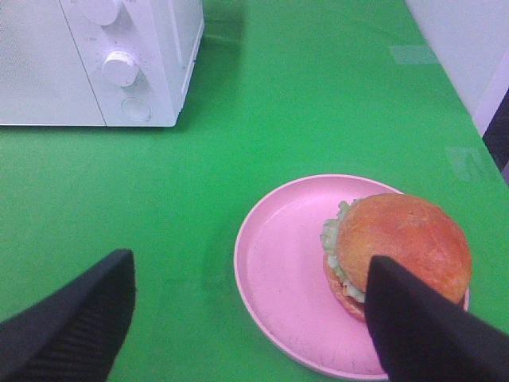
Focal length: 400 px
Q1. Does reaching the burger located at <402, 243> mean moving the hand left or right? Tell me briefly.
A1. Right, judging by the image.

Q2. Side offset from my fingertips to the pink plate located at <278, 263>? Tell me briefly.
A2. Looks like 2.8 centimetres to the right.

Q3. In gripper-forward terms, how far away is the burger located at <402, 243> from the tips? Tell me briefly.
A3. Looks like 14.5 centimetres.

